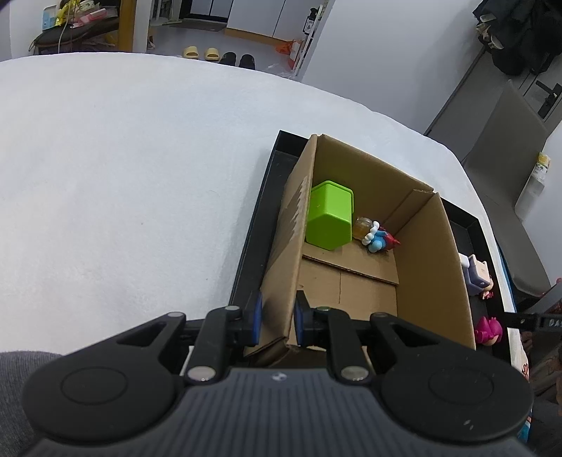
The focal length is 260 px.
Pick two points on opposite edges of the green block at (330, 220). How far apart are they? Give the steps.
Real size ~ 7.0 cm
Endpoints: (327, 250), (334, 182)
Apparent size = sqrt((334 - 327)**2 + (250 - 182)**2) = 68 px
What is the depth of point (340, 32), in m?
1.10
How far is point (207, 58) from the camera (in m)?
1.51
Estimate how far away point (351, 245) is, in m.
0.29
